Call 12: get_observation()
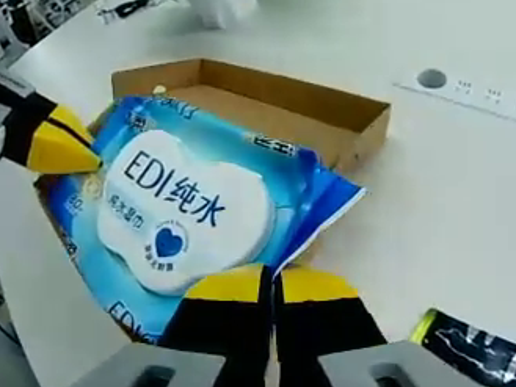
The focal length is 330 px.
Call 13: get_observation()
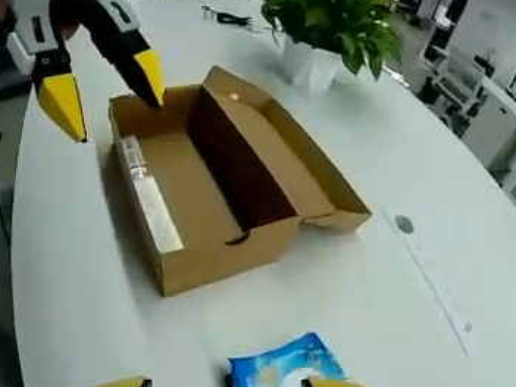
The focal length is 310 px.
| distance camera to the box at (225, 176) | 459mm |
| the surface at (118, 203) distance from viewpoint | 397mm |
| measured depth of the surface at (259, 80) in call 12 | 405mm |
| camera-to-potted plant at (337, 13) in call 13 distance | 592mm |
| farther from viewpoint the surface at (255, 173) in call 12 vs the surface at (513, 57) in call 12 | The surface at (513, 57) in call 12 |
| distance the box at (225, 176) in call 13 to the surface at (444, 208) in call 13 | 467mm |
